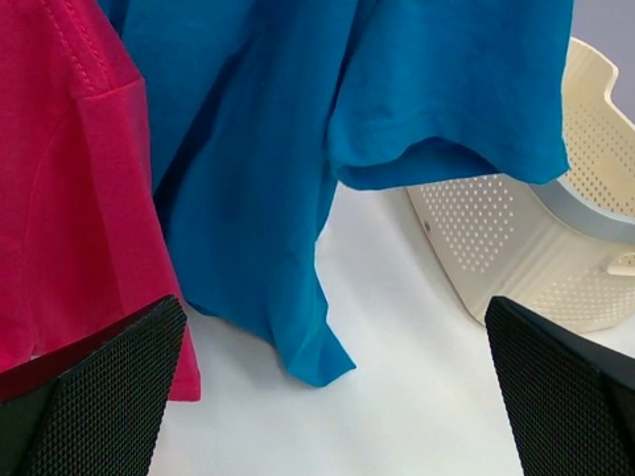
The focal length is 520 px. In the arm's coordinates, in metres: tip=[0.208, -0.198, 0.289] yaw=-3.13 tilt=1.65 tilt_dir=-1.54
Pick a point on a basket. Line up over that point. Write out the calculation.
Basket: pixel (582, 247)
Spot straight below the gripper: below the image
Gap right in the image ~ 0.254 m
Gap up in the image ~ 0.218 m
Image right, in the arm's axes = (cos(yaw), sin(yaw)) = (cos(-3.13), sin(-3.13)) = (-1.000, -0.012)
Image up, in the arm's axes = (-sin(yaw), cos(yaw)) = (0.012, -1.000)
Move = gap right * image right + gap up * image up = 0.254 * (-1.000, -0.012) + 0.218 * (0.012, -1.000) = (-0.251, -0.221) m
Target = tip + move = (0.208, -0.198) + (-0.251, -0.221) = (-0.043, -0.419) m
Length of the move = sqrt((-0.251)**2 + (-0.221)**2) = 0.334 m
Lined up before moving (within 0.02 m)? 0.334 >= 0.02, so no
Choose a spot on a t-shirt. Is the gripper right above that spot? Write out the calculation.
T-shirt: pixel (42, 248)
Spot straight below the gripper: below the image
Gap right in the image ~ -0.124 m
Gap up in the image ~ 0.088 m
Image right, in the arm's axes = (cos(yaw), sin(yaw)) = (cos(-3.13), sin(-3.13)) = (-1.000, -0.012)
Image up, in the arm's axes = (-sin(yaw), cos(yaw)) = (0.012, -1.000)
Move = gap right * image right + gap up * image up = -0.124 * (-1.000, -0.012) + 0.088 * (0.012, -1.000) = (0.125, -0.087) m
Target = tip + move = (0.208, -0.198) + (0.125, -0.087) = (0.333, -0.285) m
Length of the move = sqrt(0.125**2 + (-0.087)**2) = 0.152 m
Lined up (within 0.02 m)? 0.152 >= 0.02, so no
